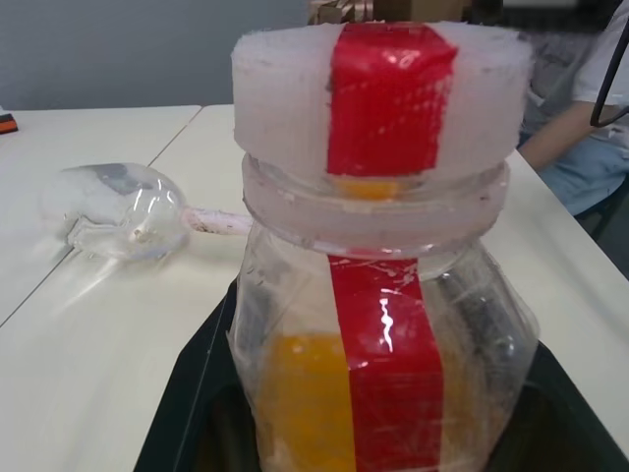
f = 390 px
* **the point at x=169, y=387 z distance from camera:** 61 millimeters
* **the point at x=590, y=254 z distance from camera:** 274 millimeters
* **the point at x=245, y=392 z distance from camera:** 63 millimeters
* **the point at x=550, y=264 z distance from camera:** 266 millimeters
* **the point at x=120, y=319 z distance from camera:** 245 millimeters
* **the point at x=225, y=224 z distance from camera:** 240 millimeters
